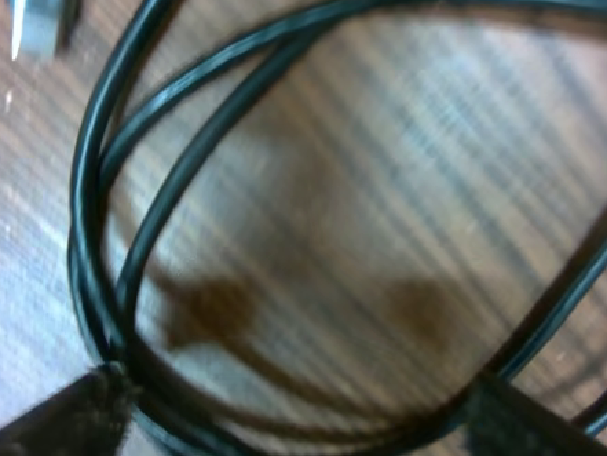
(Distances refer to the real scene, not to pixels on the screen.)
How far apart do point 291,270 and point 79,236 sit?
4.9 cm

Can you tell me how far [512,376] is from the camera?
109mm

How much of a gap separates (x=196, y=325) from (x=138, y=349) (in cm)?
1.6

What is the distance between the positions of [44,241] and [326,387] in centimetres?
7.8

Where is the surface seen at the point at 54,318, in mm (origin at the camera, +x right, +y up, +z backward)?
(-63, -23, -112)

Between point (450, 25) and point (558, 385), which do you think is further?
point (558, 385)

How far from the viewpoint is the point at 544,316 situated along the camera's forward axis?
0.347 feet

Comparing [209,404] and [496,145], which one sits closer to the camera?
[496,145]

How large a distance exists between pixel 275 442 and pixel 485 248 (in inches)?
2.89

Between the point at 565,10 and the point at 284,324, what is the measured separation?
0.091 meters

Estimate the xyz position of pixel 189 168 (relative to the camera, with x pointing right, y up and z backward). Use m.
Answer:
(-0.025, 0.013, -0.100)

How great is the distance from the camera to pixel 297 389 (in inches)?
4.48

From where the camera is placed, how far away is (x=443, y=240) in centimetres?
10.2

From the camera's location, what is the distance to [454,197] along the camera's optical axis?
0.326ft

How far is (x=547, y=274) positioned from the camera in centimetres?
10.3

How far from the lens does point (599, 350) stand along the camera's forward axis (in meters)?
0.108

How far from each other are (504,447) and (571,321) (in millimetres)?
42

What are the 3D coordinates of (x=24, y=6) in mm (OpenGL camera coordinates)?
(-58, 46, -92)

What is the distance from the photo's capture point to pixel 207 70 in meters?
0.094

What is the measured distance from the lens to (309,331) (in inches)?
4.31

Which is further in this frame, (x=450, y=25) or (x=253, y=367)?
(x=253, y=367)
